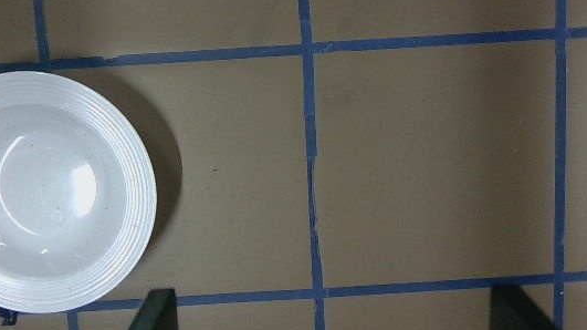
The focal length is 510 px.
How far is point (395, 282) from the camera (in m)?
0.514
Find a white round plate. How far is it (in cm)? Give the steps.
Location: (48, 195)
Edge pixels: (45, 73), (45, 311)
Size in the image = 311 - 73 = 238 px
True size: about 22.2 cm
Depth = focal length * true size / size in the image = 510 * 22.2 / 238 = 47.6 cm
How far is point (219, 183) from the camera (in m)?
0.499
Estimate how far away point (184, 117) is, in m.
0.491
